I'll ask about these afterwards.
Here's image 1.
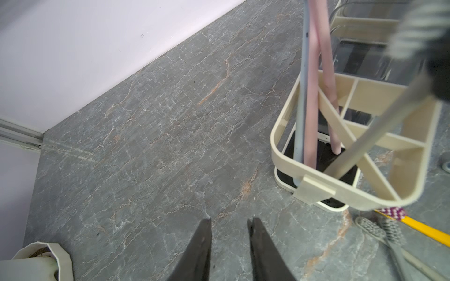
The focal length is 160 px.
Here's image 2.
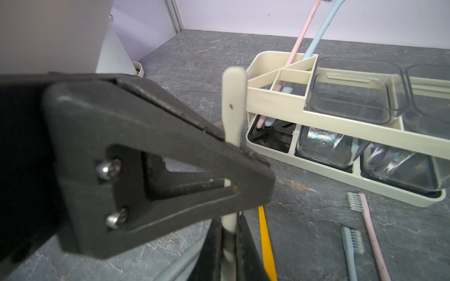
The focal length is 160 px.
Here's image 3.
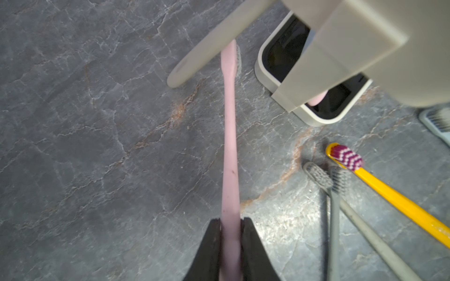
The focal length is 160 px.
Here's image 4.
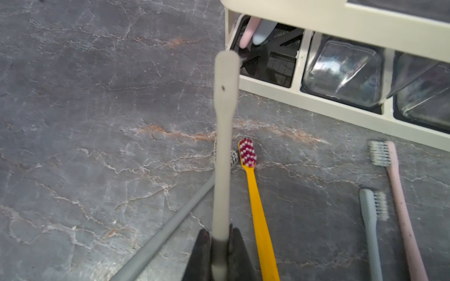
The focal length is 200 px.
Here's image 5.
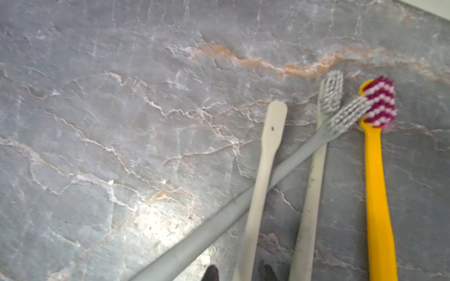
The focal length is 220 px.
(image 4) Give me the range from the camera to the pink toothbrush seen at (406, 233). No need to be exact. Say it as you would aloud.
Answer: one hundred fifty-five millimetres
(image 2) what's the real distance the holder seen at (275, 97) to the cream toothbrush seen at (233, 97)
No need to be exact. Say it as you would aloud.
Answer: one hundred seventeen millimetres
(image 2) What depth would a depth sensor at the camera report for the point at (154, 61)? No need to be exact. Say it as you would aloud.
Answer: five hundred eighteen millimetres
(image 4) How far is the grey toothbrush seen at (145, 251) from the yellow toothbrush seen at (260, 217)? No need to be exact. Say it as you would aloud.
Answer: ninety-four millimetres
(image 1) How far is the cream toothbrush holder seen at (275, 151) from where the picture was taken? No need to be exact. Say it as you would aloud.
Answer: one hundred seven millimetres
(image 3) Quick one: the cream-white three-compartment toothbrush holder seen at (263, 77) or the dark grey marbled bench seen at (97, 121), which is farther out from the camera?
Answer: the dark grey marbled bench
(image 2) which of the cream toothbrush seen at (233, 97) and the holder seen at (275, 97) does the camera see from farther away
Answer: the holder
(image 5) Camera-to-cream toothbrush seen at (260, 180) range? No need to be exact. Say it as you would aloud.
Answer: one hundred thirteen millimetres
